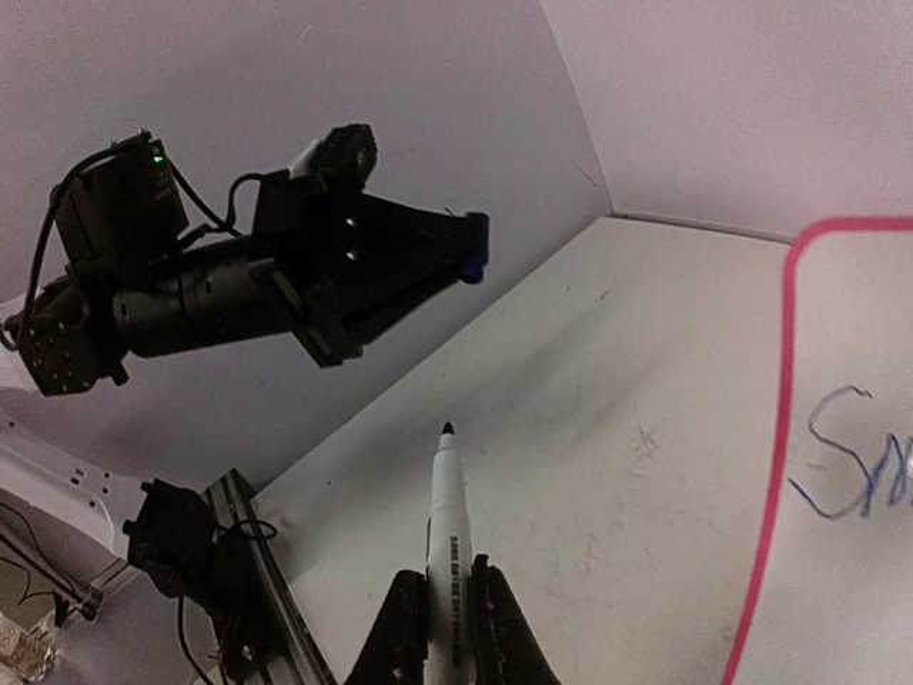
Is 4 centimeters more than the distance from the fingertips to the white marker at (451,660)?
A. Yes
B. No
A.
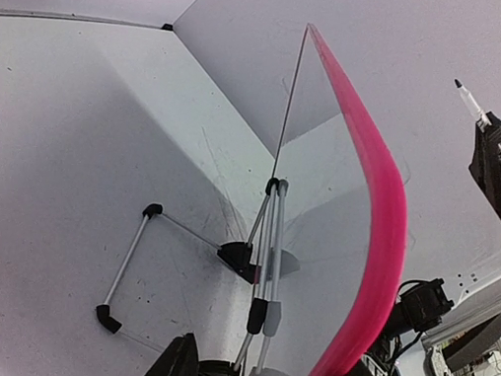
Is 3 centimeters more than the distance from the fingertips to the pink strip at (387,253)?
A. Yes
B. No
B.
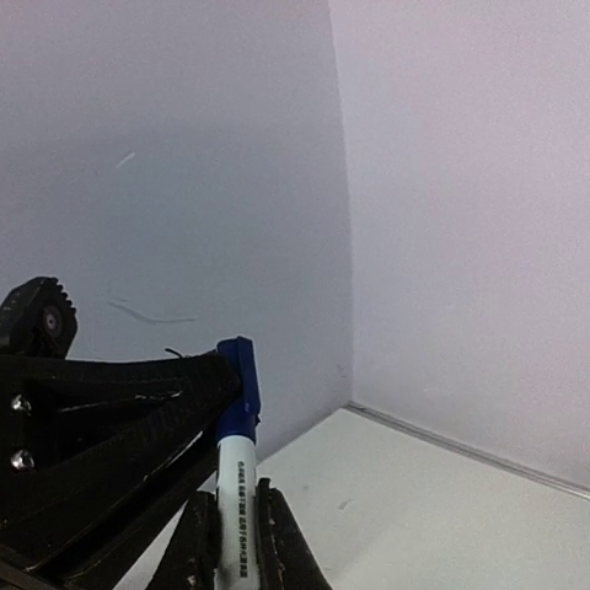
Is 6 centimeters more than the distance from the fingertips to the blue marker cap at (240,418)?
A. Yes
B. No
A.
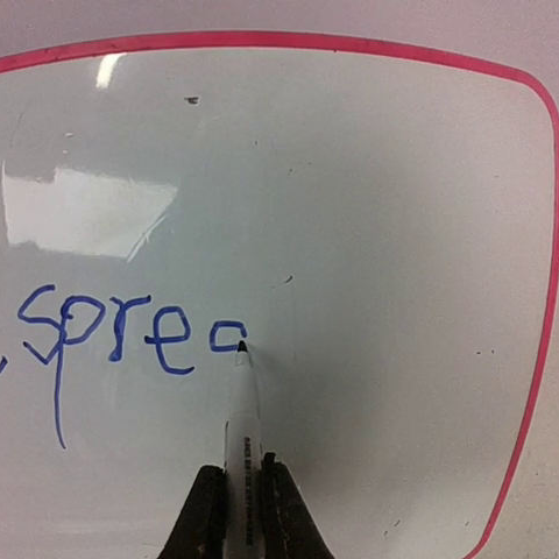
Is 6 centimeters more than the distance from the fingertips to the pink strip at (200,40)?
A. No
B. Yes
A.
